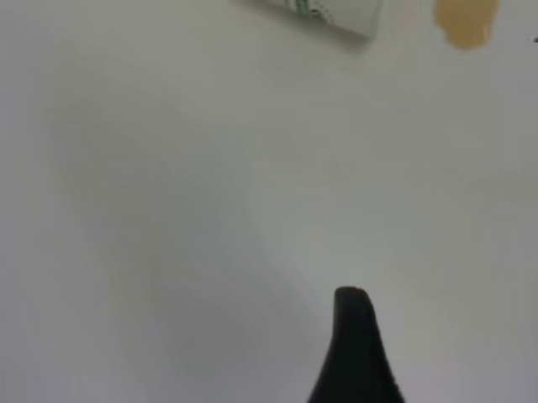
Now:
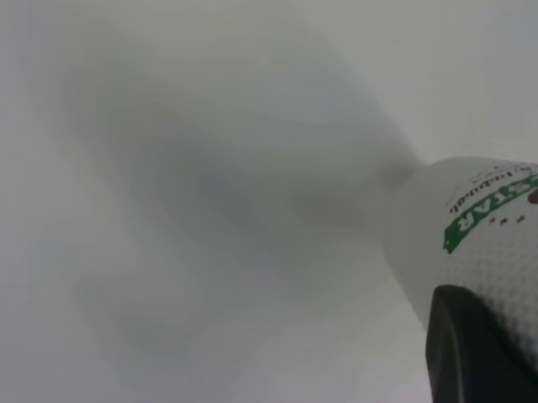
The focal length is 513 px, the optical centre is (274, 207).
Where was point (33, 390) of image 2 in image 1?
[116, 138]
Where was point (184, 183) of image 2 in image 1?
[216, 28]
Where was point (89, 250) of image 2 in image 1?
[158, 61]
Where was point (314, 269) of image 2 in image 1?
[290, 84]
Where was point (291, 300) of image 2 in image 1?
[274, 102]
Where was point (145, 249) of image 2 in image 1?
[189, 64]
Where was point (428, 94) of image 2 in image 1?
out of view
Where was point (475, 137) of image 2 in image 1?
[393, 14]
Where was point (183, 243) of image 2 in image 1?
[212, 62]
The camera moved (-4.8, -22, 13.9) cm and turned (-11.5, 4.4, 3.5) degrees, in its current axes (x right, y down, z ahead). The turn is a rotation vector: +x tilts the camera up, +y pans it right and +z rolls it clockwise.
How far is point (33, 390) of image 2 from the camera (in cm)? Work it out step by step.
Same point in image 1: (116, 138)
Lens distortion: small
Corrected for the turn = (116, 138) rotated by (11.5, -4.4, -3.5) degrees = (55, 37)
Parallax in y = 37 - 390 = -353 px
Pixels from centre = 37 - 207 = -170 px
Depth = (focal length * move down - pixels from centre * move ahead) / parallax = (513 * (-22) - (-170) * 13.9) / (-353) = (-11286 - (-2363)) / (-353) = -8923 / (-353) = 25.3 cm
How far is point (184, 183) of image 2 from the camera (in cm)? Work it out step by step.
Same point in image 1: (216, 28)
Lens distortion: small
Corrected for the turn = (216, 28) rotated by (11.5, -4.4, -3.5) degrees = (152, -96)
Parallax in y = -96 - 183 = -279 px
Pixels from centre = -96 - 207 = -303 px
Depth = (focal length * move down - pixels from centre * move ahead) / parallax = (513 * (-22) - (-303) * 13.9) / (-279) = (-11286 - (-4211.7)) / (-279) = -7074.3 / (-279) = 25.4 cm
